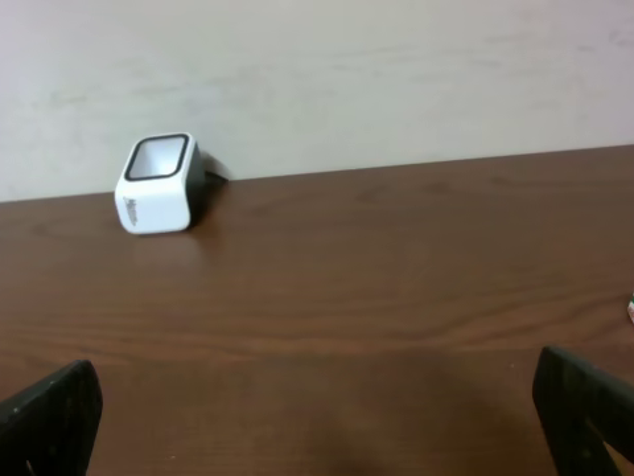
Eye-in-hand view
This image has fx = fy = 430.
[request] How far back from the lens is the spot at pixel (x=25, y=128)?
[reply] Looks like 0.597 meters.
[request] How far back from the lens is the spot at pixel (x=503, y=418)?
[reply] Looks like 0.259 meters.
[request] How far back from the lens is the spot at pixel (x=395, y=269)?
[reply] Looks like 0.392 meters.
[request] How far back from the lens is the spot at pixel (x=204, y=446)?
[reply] Looks like 0.266 meters.
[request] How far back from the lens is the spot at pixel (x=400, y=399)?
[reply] Looks like 0.278 meters.
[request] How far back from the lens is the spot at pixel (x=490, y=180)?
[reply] Looks like 0.516 meters.
